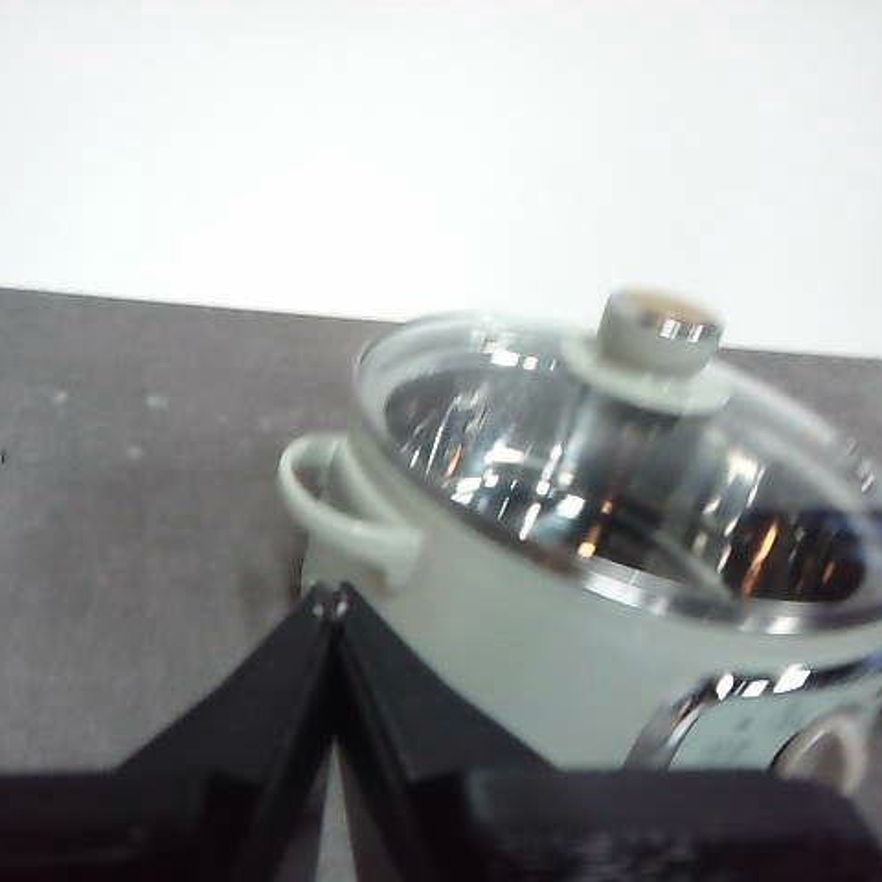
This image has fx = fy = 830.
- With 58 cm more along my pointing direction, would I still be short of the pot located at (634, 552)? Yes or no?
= No.
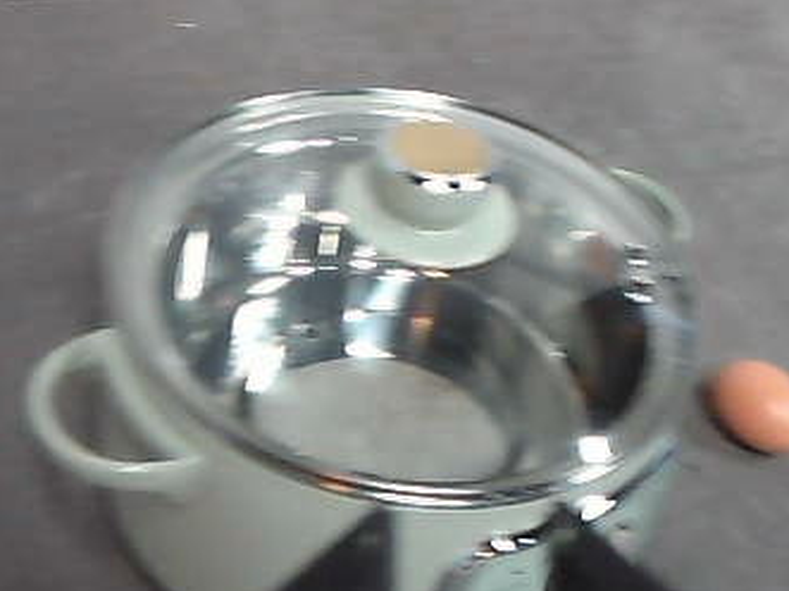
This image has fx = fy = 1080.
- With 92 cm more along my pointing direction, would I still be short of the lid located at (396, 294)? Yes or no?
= No.
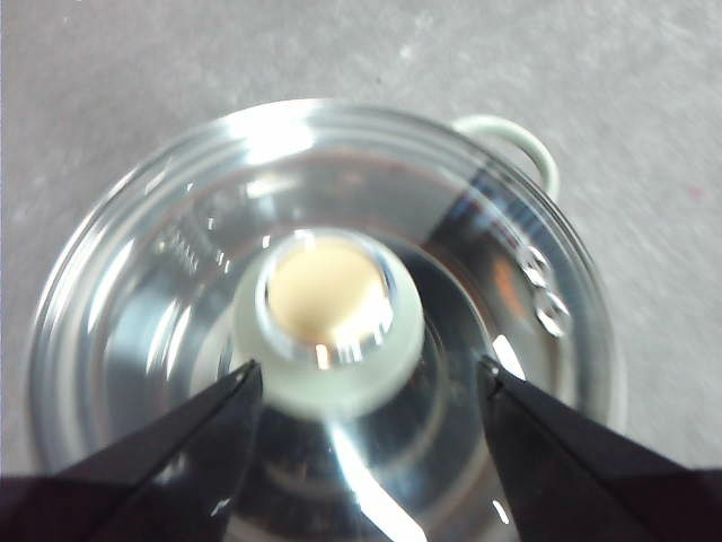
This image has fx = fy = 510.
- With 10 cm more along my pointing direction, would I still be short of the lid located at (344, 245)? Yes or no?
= No.
